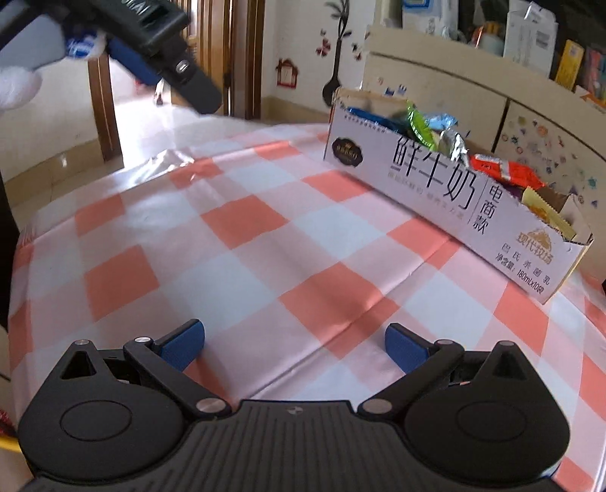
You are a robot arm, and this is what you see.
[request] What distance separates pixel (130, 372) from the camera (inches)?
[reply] 3.2
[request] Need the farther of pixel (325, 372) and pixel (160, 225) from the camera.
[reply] pixel (160, 225)
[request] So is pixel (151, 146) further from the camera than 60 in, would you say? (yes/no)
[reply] No.
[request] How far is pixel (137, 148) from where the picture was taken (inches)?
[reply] 44.8
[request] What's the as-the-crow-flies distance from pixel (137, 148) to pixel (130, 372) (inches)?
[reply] 55.1
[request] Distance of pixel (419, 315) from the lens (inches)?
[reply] 7.2
